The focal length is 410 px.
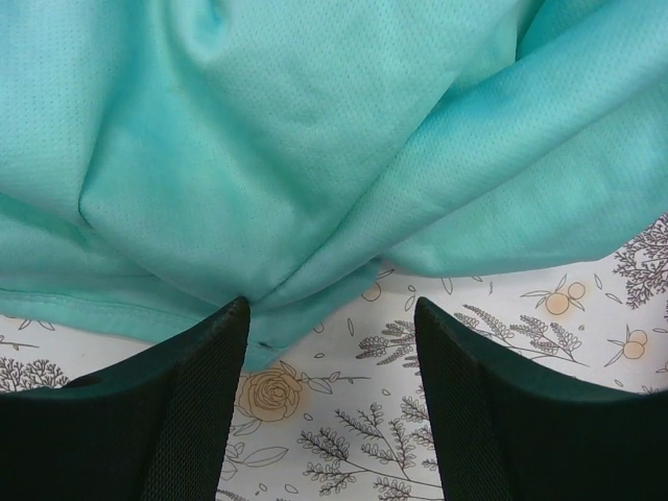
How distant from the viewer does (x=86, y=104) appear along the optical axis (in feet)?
0.367

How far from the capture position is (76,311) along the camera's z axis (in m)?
0.168

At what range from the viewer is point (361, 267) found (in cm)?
17.6

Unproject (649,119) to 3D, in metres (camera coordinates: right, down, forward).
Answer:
(0.095, -0.041, 0.123)

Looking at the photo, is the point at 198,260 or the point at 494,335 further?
the point at 494,335

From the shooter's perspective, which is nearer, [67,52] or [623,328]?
[67,52]

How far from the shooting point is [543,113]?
10.9 cm

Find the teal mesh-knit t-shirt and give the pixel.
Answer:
(313, 157)

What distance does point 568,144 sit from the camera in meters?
0.132

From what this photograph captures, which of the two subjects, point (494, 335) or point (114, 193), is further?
point (494, 335)

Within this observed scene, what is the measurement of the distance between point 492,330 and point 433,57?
129 mm

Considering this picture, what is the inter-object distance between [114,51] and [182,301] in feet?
0.313

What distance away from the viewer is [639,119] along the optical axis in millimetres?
123

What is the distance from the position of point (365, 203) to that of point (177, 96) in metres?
0.066

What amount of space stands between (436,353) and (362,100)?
7.4 cm

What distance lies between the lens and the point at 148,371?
82 millimetres

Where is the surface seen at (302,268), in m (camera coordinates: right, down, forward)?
(-0.012, 0.005, 0.150)

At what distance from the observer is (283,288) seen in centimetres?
15.5
